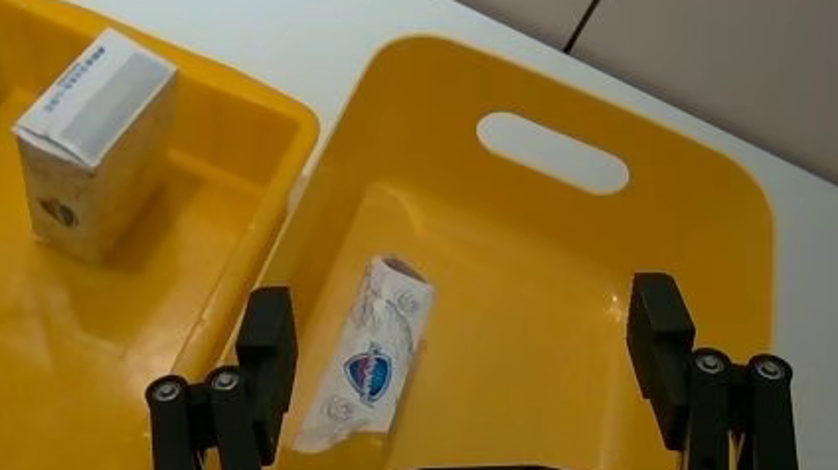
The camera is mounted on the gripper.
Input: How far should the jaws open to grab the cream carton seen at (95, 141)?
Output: About 5.1 centimetres.
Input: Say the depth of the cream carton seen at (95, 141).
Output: Roughly 29.3 centimetres.
